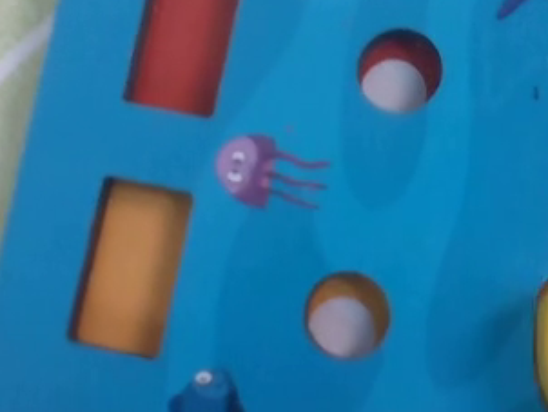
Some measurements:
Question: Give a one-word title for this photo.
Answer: Underwater

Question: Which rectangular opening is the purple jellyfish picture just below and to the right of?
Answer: The jellyfish picture is just below and to the right of the red rectangular opening.

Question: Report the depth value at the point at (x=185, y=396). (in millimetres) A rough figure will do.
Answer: 160 mm or so.

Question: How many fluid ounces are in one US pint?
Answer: 16 fluid ounces

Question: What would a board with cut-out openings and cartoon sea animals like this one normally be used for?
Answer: Children's play and learning

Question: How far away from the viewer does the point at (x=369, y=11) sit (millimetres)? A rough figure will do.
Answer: Depth: 163 mm.

